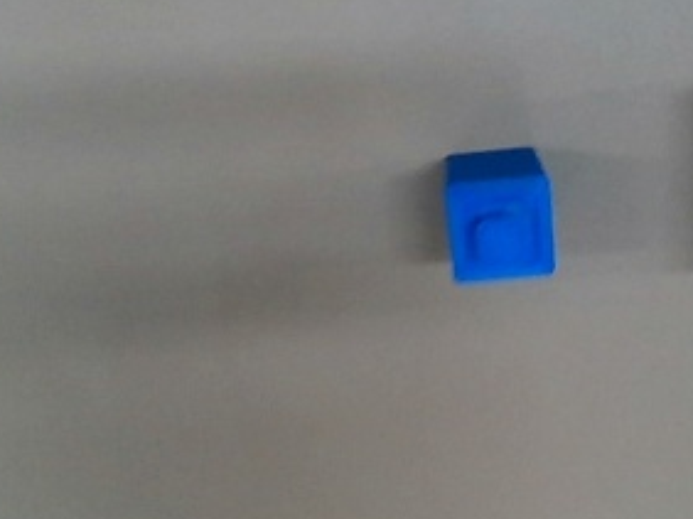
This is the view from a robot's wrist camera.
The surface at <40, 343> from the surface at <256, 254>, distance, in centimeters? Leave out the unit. 12.9
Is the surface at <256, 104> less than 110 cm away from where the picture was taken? Yes
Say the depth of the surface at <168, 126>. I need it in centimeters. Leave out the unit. 48.7
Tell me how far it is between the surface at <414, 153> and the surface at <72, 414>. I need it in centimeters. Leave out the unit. 23.7
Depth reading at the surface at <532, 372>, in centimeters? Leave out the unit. 50.6
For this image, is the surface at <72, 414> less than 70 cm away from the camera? Yes
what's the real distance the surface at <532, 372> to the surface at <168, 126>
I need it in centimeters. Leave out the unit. 22.9
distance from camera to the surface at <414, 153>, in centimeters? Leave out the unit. 47.9
